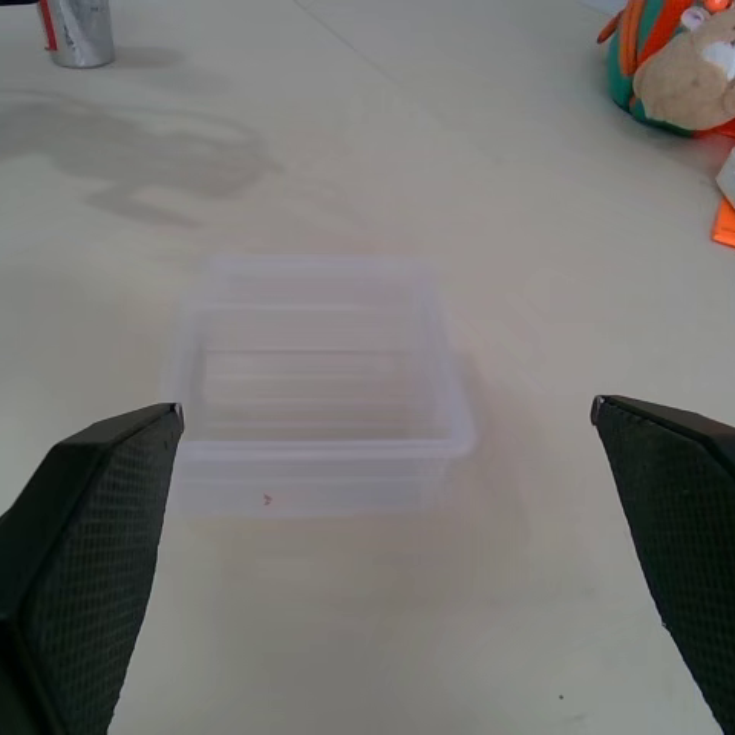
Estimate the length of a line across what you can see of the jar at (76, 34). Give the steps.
Real span ≈ 4.9 cm
Edges: (45, 34), (112, 34)
Span in the image = 112 − 45 = 67 px
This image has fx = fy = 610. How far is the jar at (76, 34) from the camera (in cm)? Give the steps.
Distance = focal length × real span / span in the image = 610 × 4.9 / 67 = 44.6 cm
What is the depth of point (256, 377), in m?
0.264
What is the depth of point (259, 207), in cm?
36.4
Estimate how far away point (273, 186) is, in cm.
38.3
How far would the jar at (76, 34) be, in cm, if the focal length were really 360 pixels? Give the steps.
Distance = focal length × real span / span in the image = 360 × 4.9 / 67 = 26.3 cm
